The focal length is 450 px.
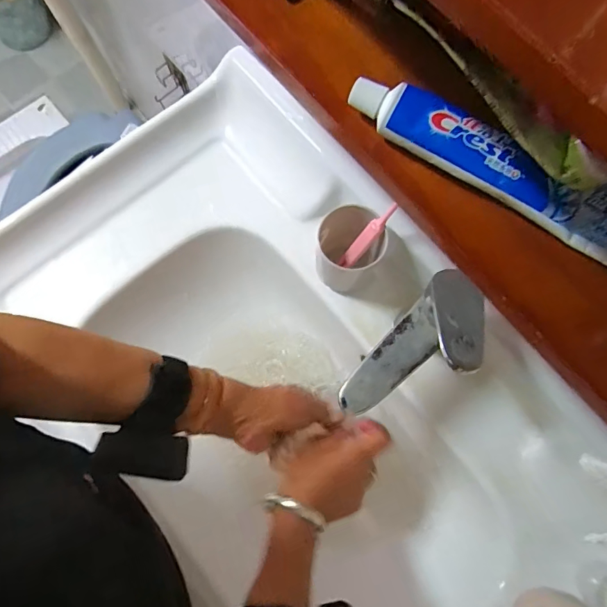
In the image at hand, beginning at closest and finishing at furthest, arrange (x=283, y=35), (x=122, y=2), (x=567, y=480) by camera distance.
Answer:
1. (x=283, y=35)
2. (x=567, y=480)
3. (x=122, y=2)

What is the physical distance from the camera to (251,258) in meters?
0.59

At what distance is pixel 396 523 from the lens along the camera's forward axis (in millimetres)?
578

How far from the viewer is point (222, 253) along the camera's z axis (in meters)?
0.58

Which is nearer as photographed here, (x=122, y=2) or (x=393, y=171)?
(x=393, y=171)

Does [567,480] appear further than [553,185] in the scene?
Yes

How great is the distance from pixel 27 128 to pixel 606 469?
1777mm

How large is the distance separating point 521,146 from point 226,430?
32.7cm

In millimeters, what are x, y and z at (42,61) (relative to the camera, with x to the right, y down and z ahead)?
(-878, -813, 1514)

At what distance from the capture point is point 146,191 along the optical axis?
574mm

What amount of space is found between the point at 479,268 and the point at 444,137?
7.2 centimetres

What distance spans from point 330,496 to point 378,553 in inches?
7.94

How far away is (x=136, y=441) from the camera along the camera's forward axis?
367 millimetres

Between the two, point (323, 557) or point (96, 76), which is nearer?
point (323, 557)

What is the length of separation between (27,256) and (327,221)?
1.188 feet

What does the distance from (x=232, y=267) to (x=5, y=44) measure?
150.9 centimetres

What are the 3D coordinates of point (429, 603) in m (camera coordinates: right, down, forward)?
(0.144, 0.344, 0.516)

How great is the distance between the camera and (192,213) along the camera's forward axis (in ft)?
1.90

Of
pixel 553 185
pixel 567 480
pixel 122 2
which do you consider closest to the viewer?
pixel 553 185

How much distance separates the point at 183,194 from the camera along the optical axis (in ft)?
1.90

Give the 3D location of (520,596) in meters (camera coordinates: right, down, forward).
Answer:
(0.231, 0.312, 0.480)

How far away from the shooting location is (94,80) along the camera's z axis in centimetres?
152.2

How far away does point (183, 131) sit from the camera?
56.8 centimetres
